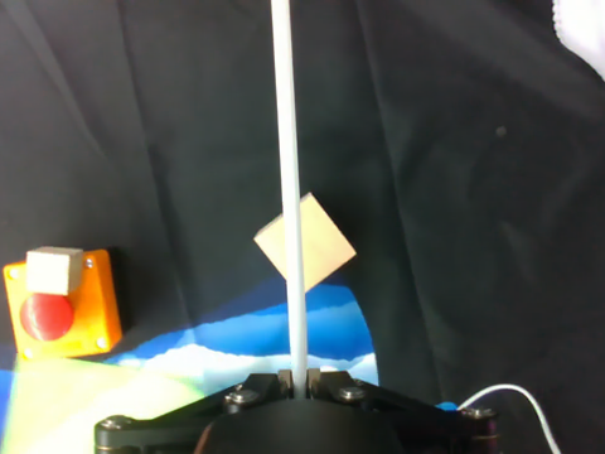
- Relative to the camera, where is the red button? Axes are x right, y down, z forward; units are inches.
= (-7.7, 2.7, 16.8)
